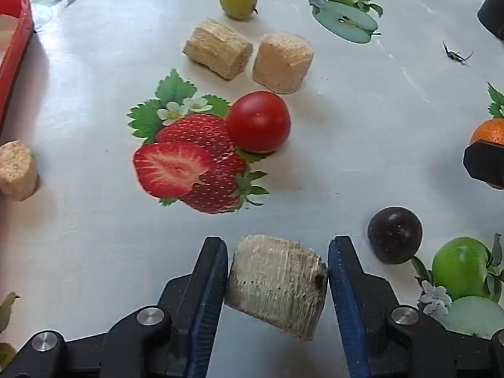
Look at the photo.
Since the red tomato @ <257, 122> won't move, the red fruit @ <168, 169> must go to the right in the image to meet it.
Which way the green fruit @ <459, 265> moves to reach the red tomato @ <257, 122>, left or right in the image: left.
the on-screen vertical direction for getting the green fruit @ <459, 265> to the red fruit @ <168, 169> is up
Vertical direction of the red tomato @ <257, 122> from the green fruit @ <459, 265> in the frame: up
